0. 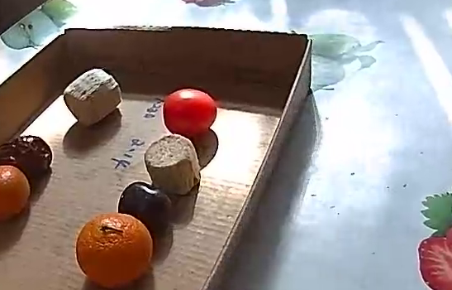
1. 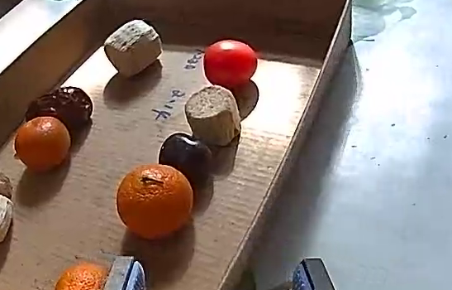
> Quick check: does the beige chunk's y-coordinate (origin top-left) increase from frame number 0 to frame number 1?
no
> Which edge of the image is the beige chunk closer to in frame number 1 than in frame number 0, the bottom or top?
top
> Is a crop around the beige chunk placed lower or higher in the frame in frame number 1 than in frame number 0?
higher
